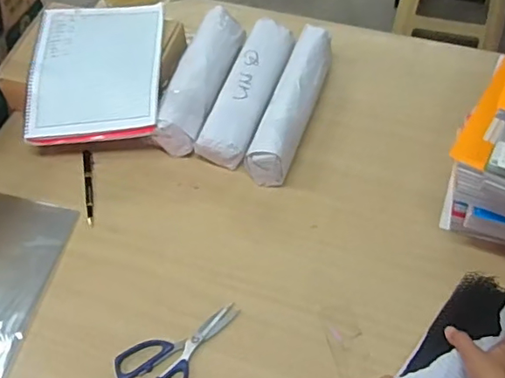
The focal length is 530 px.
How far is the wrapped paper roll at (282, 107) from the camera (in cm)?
91.5
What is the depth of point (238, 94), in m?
0.918
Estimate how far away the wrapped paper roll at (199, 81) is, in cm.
96.6
